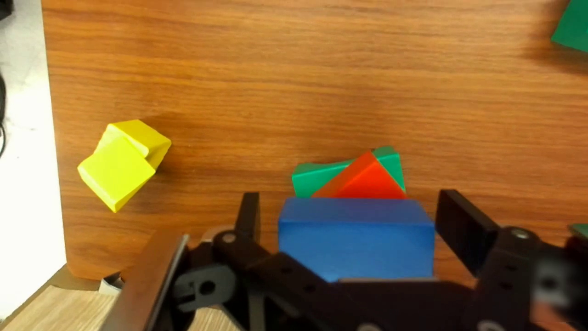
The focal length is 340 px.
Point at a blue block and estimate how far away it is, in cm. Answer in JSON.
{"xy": [356, 238], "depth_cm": 13.8}
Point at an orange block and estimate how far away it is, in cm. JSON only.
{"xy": [364, 180], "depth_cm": 16.1}
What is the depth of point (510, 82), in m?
0.194
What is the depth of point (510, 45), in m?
0.191
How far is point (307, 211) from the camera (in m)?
0.148
